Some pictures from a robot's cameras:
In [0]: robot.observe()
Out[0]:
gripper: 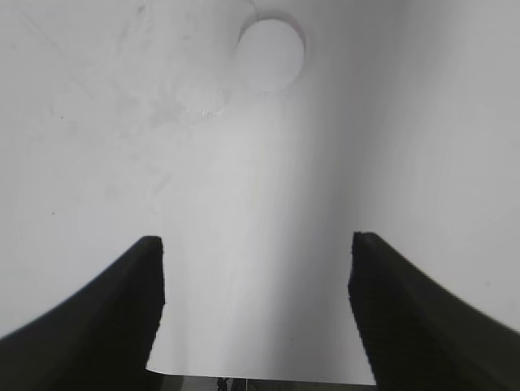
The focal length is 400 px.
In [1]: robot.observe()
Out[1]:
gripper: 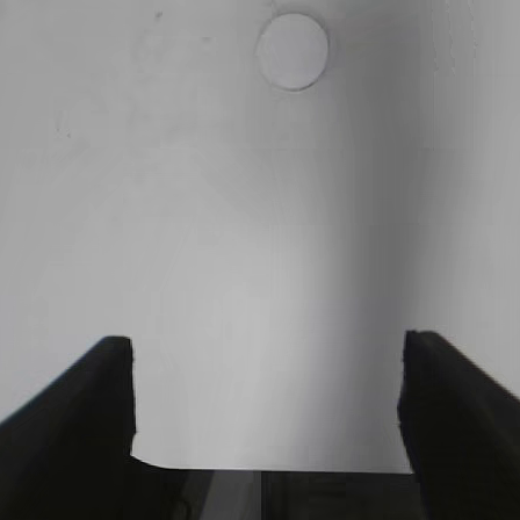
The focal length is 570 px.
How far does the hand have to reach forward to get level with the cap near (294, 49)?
approximately 23.5 cm
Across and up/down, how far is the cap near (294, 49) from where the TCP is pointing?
right by 1.9 cm and up by 4.7 cm
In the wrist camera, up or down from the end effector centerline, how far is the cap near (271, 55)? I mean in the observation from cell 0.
up by 4.3 cm
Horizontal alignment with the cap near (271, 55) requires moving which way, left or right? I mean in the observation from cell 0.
right
